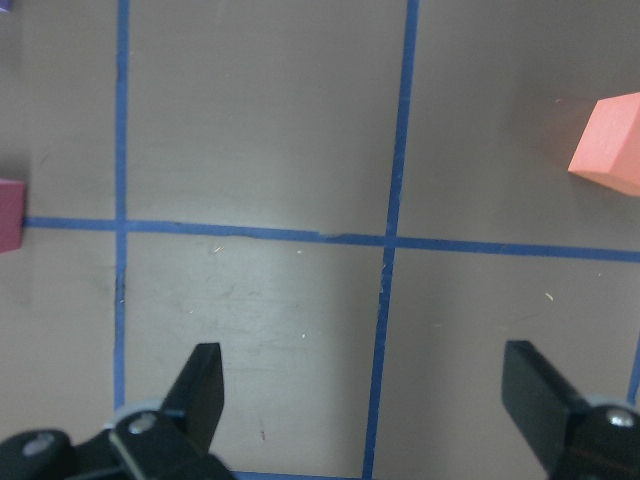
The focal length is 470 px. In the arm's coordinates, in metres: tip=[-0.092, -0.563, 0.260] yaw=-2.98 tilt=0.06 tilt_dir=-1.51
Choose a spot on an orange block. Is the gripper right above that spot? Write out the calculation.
Orange block: at (607, 152)
Spot straight below the gripper: (345, 240)
Gap right in the picture ≈ 0.199 m
Gap up in the picture ≈ 0.073 m
Picture right, in the arm's axes = (cos(yaw), sin(yaw)) = (cos(-2.98), sin(-2.98)) = (-0.987, -0.161)
Picture up, in the arm's axes = (-sin(yaw), cos(yaw)) = (0.161, -0.987)
Move = gap right × picture right + gap up × picture up = 0.199 × (-0.987, -0.161) + 0.073 × (0.161, -0.987) = (-0.185, -0.104) m
New position = tip + move = (-0.092, -0.563) + (-0.185, -0.104) = (-0.277, -0.667) m
Length of the move = √((-0.185)² + (-0.104)²) = 0.212 m
Lined up (within 0.02 m)? 0.212 ≥ 0.02, so no
